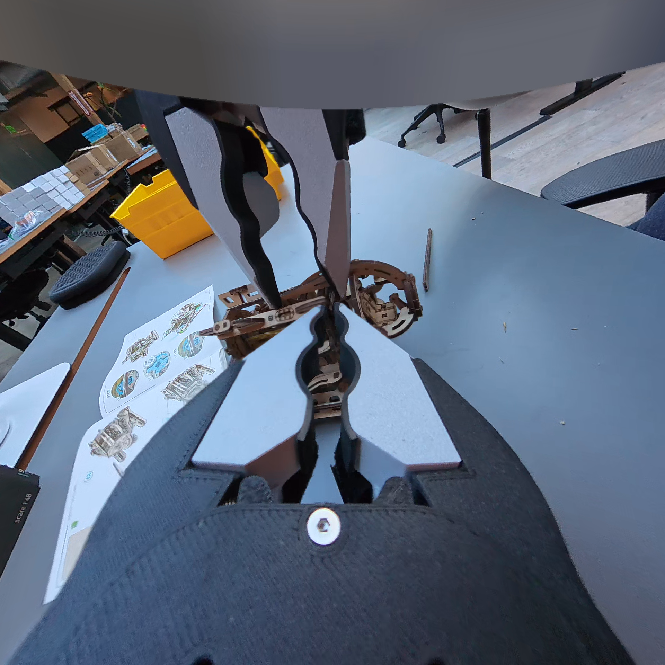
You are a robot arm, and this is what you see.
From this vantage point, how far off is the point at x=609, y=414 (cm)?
14.4 centimeters
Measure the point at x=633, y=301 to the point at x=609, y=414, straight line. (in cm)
8.5 centimeters
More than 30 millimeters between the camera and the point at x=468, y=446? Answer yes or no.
yes
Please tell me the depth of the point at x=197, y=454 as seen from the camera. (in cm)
6.7 centimeters
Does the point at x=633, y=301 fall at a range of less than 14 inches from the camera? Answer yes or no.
yes
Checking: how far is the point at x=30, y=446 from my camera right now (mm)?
305 millimeters
